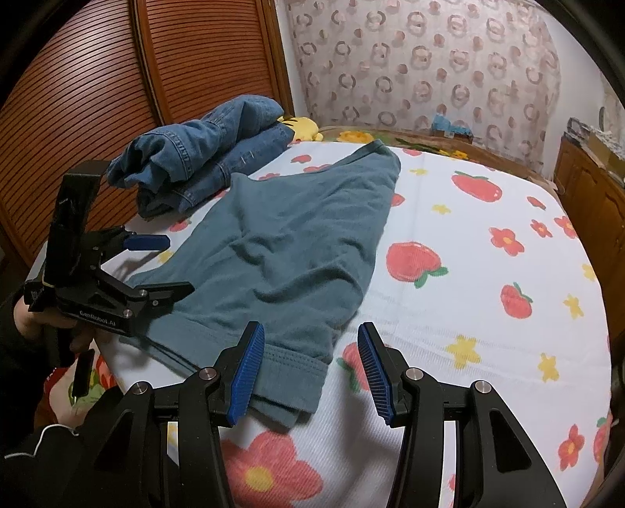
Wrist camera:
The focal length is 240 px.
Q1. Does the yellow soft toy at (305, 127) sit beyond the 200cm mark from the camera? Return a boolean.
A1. false

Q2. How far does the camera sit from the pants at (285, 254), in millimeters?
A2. 214mm

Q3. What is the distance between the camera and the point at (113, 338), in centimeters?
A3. 18.0cm

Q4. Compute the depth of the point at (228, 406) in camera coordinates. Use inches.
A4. 2.5in

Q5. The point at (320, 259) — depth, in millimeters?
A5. 199mm

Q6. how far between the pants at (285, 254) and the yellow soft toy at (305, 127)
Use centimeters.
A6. 111.0cm

